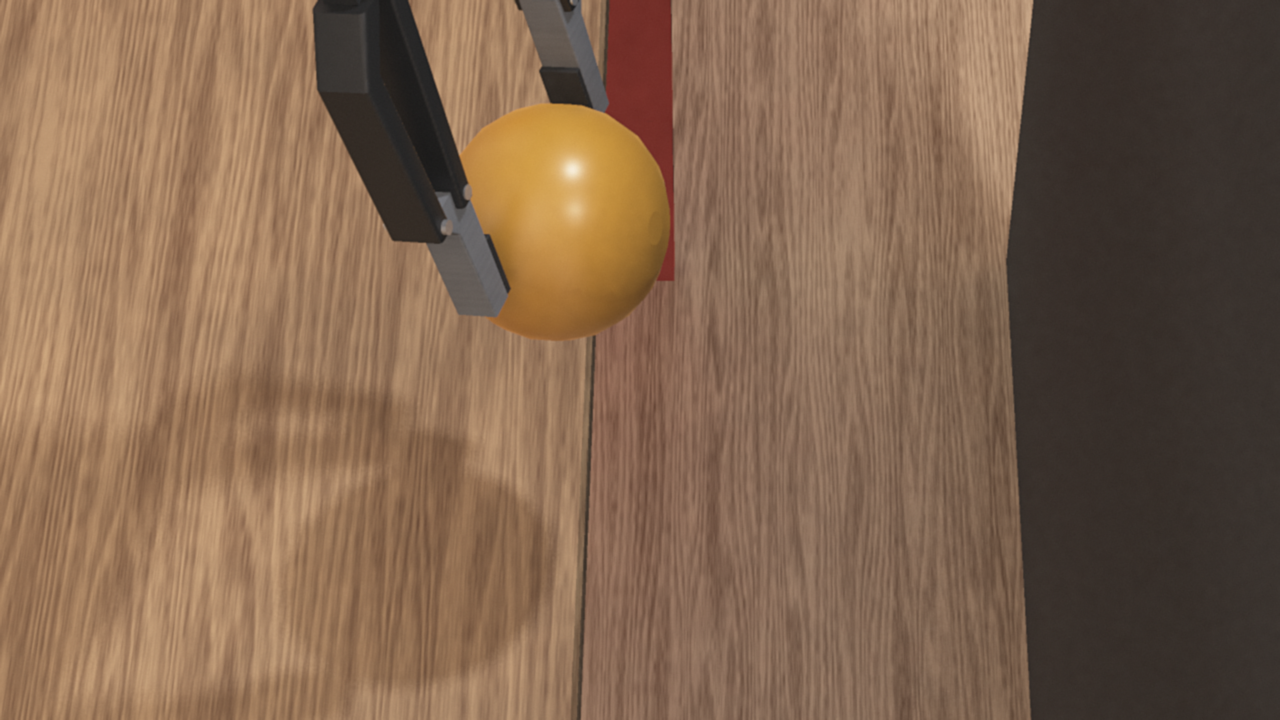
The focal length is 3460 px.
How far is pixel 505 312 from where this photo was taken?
105.5cm

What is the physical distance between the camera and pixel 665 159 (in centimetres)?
221.6

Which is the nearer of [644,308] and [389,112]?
[389,112]

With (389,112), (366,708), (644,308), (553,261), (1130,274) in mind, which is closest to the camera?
(389,112)

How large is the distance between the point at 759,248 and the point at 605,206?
50.82 inches

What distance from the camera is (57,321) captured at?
1241mm

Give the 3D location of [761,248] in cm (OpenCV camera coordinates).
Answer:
(8.2, -7.5, 232.9)

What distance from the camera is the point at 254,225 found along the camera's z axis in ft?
4.16

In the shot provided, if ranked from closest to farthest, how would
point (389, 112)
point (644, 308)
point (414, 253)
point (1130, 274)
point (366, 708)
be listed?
point (389, 112)
point (366, 708)
point (414, 253)
point (1130, 274)
point (644, 308)

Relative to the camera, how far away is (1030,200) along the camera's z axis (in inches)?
83.83

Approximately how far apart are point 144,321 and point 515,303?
0.24 meters

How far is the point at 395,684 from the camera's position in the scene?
3.752ft

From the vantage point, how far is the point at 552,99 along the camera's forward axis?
1.09 m

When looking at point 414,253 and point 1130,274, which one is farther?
point 1130,274

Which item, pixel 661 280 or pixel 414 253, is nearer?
pixel 414 253

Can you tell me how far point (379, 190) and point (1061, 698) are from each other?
99.1cm

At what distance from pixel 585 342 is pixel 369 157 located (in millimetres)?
265

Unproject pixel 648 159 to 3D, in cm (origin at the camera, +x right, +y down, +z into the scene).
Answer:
(0.3, -6.2, 106.4)

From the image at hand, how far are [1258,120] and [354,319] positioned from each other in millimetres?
327

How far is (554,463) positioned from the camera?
1.20 meters

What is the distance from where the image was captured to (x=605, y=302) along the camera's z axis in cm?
105.3

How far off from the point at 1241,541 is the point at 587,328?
29.6 centimetres

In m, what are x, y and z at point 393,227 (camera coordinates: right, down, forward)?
(-0.071, -0.038, 1.001)
